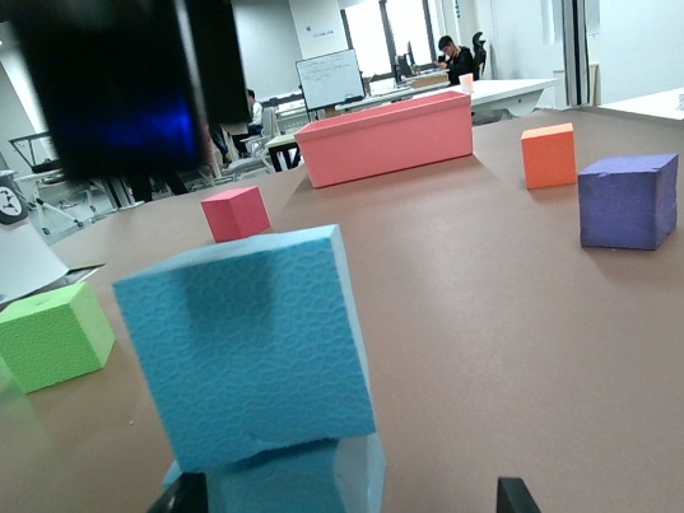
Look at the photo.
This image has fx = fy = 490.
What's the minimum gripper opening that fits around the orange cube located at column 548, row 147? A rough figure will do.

The real-world width of the orange cube located at column 548, row 147 is close to 59 mm.

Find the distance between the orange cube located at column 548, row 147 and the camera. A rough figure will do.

The z-distance from the camera to the orange cube located at column 548, row 147 is 591 mm.

